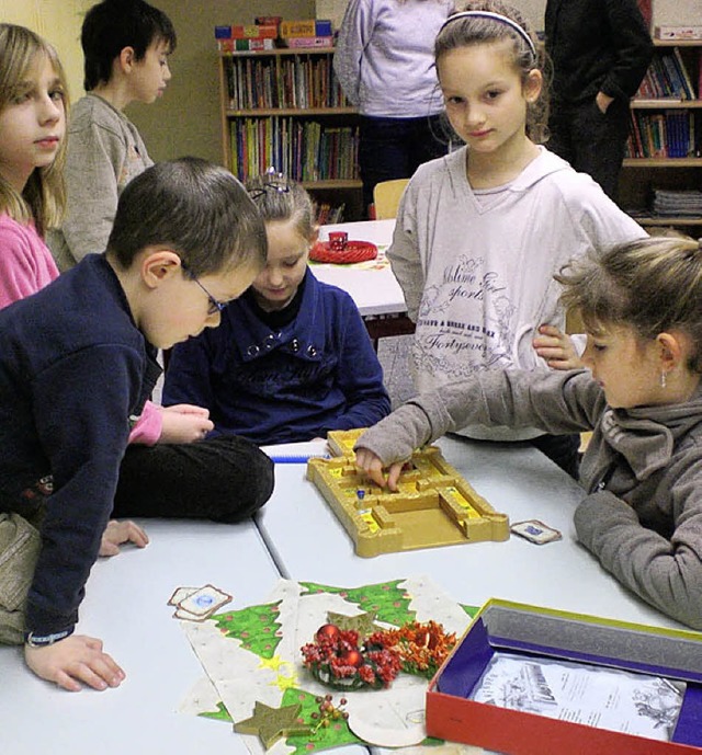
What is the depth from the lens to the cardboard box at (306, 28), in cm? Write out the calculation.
Opposite edges: (279, 30), (332, 27)
True span across the view ≈ 27.1 cm
Apparent span = √((332 - 279)² + (30 - 27)²) = 53 px
Focal length ≈ 980 px
Distance from the camera = focal length × true span / apparent span = 980 × 27.1 / 53 = 501.1 cm
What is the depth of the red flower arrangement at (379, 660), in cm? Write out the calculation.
Opposite edges: (301, 651), (454, 648)
True span across the view ≈ 16.1 cm
Apparent span = √((454 - 301)² + (651 - 648)²) = 153 px
Distance from the camera = focal length × true span / apparent span = 980 × 16.1 / 153 = 103.1 cm
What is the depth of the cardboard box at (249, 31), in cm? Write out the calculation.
Opposite edges: (214, 32), (277, 31)
True span across the view ≈ 32.7 cm
Apparent span = √((277 - 214)² + (32 - 31)²) = 63 px
Distance from the camera = focal length × true span / apparent span = 980 × 32.7 / 63 = 508.7 cm
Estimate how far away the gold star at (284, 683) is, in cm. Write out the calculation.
Opposite edges: (273, 682), (296, 682)
True span across the view ≈ 2.4 cm
Apparent span = 296 - 273 = 23 px
Distance from the camera = focal length × true span / apparent span = 980 × 2.4 / 23 = 102.3 cm
